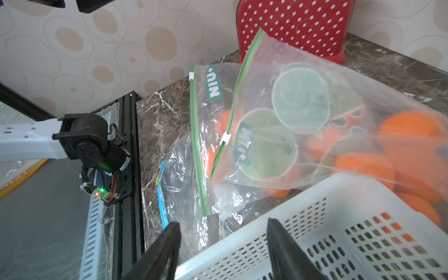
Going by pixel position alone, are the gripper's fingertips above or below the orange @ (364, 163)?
Below.
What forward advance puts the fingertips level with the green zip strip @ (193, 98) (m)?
0.223 meters.
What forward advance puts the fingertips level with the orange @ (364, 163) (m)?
0.126 meters.
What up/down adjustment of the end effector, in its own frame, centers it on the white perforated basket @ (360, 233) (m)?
Down by 0.106 meters.
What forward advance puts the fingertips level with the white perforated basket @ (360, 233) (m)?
0.069 meters.
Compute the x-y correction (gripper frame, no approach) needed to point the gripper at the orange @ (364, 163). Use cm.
Right by 20.3 centimeters; down by 4.3 centimeters.
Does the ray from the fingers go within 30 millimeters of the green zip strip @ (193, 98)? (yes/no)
No.
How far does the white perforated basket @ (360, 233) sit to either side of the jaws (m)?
Right by 0.177 meters.
